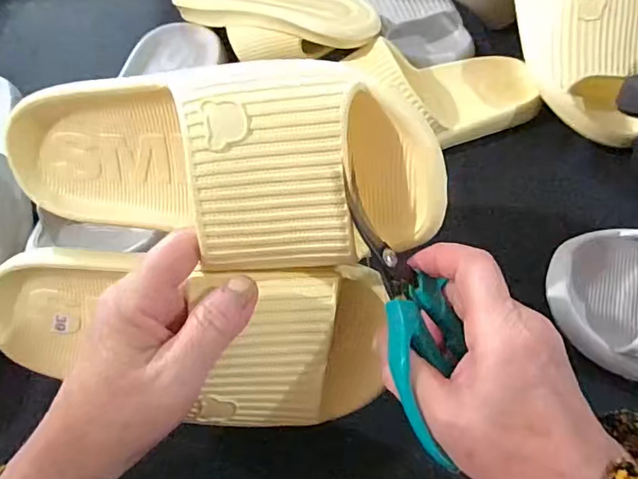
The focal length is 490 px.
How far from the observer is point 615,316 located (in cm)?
32.4

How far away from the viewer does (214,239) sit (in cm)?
23.3

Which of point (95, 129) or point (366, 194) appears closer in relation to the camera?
point (366, 194)

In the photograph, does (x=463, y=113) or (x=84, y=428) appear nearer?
(x=84, y=428)

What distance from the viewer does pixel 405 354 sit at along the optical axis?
0.23 m

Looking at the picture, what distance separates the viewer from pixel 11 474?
0.710ft

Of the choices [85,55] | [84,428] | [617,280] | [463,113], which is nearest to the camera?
[84,428]

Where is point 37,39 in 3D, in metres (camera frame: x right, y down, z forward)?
(-0.294, -0.209, 0.528)

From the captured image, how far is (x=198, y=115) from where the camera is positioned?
225 mm

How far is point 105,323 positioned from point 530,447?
0.18 m

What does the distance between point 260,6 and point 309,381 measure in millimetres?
370

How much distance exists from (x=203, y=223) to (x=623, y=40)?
38.8 cm

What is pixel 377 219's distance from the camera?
0.26 meters

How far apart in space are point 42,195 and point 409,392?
0.24 m

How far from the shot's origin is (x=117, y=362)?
20.6 centimetres

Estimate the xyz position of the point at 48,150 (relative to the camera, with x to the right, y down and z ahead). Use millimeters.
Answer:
(-160, -53, 299)

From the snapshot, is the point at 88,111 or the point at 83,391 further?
the point at 88,111

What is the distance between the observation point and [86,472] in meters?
0.21

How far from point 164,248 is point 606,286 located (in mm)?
290

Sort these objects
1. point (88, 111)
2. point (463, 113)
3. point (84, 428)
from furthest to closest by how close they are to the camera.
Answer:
1. point (463, 113)
2. point (88, 111)
3. point (84, 428)

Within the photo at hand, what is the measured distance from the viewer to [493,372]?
0.686ft

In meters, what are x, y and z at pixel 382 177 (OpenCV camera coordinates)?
(0.033, -0.032, 0.253)

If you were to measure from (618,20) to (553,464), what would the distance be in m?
0.37
